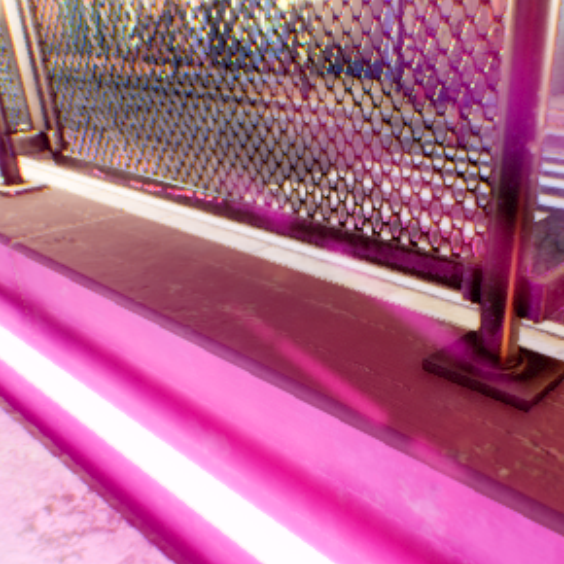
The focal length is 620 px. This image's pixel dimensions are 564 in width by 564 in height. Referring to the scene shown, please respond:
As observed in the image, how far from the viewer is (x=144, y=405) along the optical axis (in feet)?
6.46

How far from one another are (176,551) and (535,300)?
5.30 feet

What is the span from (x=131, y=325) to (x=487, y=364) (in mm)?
1037

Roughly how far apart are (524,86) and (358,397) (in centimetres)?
67

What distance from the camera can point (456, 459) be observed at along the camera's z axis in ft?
3.50

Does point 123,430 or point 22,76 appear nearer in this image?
point 123,430

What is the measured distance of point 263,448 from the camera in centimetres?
151

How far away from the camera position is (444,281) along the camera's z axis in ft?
5.15

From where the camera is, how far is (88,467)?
8.59ft

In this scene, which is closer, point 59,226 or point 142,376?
point 142,376

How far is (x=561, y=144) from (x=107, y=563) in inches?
368

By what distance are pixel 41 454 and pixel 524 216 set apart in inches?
81.2

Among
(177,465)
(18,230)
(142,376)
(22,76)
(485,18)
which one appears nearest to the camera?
(177,465)

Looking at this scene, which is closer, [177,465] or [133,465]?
[177,465]

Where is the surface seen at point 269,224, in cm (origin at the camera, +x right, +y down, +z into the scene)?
(-3, -17, 205)

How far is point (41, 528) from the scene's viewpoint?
2.09 metres

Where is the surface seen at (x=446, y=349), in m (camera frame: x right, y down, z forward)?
(0.38, 0.16, 1.38)

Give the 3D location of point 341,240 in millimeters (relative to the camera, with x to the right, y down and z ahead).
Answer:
(180, -110, 1815)

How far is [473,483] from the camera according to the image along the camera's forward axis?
3.37ft

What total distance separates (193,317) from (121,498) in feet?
3.70

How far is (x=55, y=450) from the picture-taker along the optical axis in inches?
110

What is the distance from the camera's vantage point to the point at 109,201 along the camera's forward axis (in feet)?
22.5

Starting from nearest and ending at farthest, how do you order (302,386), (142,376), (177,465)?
(302,386) < (177,465) < (142,376)
